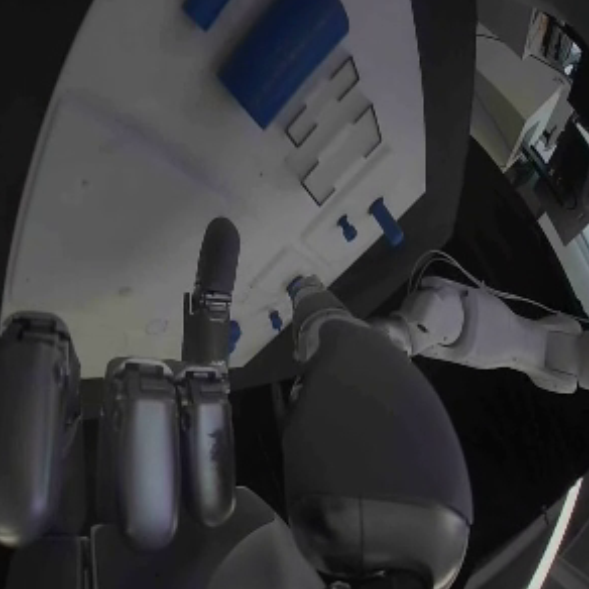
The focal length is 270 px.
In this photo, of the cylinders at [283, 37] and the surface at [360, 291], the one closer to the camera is the cylinders at [283, 37].
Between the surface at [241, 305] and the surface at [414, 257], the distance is 43.8 cm.
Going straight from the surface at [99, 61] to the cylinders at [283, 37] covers 7.8 cm.
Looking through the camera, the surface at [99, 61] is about 8.0 cm away.
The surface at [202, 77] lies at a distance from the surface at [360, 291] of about 44.8 cm.
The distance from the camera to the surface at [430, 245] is 59.1 cm.
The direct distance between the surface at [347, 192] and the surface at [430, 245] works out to 42.5 cm.
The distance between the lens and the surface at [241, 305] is 29.8 cm.
